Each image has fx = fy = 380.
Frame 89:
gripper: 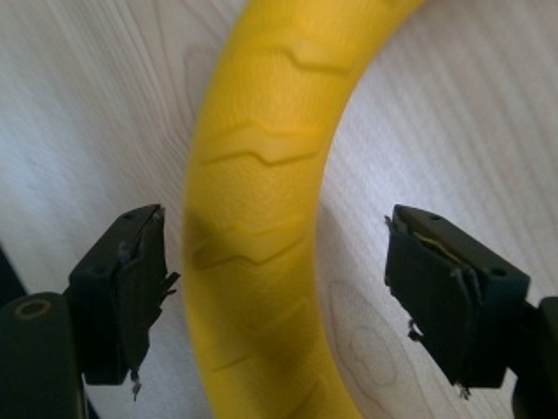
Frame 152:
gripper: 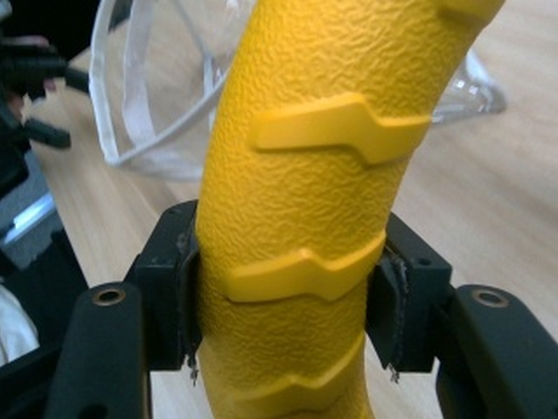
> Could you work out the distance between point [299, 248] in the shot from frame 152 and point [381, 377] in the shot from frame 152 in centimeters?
21.4
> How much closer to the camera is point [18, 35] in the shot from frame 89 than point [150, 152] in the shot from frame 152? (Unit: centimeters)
9.6
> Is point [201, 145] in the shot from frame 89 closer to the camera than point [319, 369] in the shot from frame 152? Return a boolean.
False
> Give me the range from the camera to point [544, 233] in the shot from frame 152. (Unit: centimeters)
26.6
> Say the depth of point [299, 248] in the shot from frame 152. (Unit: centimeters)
6.6
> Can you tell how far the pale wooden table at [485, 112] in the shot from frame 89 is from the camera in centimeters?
14.3
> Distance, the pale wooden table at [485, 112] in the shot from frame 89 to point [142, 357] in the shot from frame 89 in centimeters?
13.8
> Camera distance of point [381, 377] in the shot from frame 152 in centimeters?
24.5
